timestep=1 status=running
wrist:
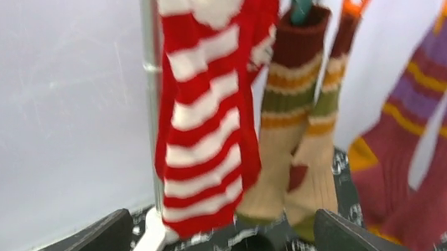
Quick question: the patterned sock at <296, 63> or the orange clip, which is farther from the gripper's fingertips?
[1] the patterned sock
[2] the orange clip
2
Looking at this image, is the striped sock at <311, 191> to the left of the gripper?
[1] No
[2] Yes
1
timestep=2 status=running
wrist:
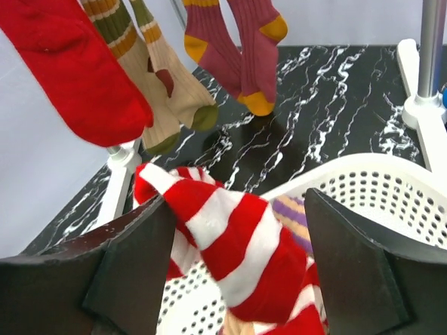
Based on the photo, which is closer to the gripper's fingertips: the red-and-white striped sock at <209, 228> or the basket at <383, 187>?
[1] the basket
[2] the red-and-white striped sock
2
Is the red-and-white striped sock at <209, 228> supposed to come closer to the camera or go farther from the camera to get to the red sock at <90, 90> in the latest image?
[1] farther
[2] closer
1
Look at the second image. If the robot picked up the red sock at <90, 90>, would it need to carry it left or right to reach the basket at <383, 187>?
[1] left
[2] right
2
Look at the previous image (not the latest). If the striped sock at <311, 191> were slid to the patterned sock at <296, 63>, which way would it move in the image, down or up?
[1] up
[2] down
1
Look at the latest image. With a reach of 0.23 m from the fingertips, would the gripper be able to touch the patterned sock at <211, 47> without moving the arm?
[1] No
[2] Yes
1
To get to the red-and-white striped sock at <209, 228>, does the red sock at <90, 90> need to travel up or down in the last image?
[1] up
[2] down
2
